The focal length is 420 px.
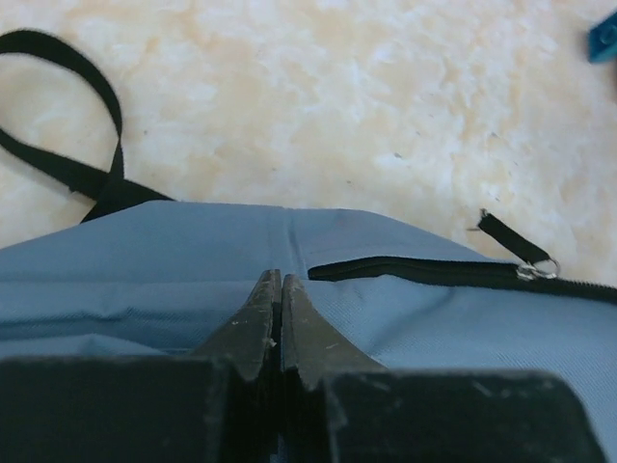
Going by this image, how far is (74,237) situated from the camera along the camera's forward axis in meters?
0.20

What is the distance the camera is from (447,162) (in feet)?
1.05

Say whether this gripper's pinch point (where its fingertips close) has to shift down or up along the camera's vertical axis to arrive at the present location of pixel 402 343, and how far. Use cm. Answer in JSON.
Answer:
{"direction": "down", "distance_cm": 2.7}

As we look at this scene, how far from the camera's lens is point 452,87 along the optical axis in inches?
13.21

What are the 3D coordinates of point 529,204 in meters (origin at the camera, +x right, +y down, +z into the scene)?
(0.168, -0.020, 0.328)

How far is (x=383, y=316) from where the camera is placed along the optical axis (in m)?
0.18

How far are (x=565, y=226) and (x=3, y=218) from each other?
1.304ft

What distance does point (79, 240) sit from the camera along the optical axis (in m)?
0.20

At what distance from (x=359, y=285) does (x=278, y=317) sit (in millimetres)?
89

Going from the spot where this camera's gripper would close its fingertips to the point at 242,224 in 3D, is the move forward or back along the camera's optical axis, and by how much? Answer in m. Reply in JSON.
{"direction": "forward", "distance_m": 0.066}

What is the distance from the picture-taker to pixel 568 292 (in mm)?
197

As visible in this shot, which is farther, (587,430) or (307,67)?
(307,67)

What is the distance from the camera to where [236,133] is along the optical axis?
291 mm

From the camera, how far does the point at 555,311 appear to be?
7.56 inches

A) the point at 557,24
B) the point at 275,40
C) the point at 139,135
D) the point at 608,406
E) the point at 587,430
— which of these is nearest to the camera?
the point at 587,430

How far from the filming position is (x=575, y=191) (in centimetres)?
33.9

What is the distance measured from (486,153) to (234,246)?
0.22 metres

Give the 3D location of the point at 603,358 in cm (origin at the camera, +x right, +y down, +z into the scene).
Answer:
(12.4, 5.4, 18.3)

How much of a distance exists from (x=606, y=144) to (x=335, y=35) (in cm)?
24.0

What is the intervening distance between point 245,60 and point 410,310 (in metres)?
0.22

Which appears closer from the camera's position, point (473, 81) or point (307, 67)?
point (307, 67)

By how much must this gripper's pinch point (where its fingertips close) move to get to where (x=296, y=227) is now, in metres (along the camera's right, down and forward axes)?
(0.004, -0.022, 0.068)

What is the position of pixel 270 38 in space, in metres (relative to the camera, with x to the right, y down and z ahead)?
(-0.029, -0.146, 0.312)

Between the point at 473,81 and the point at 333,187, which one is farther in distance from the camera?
the point at 473,81

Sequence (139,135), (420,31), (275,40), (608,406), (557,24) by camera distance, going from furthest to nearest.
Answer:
(557,24)
(420,31)
(275,40)
(139,135)
(608,406)

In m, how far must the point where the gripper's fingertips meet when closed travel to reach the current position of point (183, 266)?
0.07

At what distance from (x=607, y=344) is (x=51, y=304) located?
0.25 m
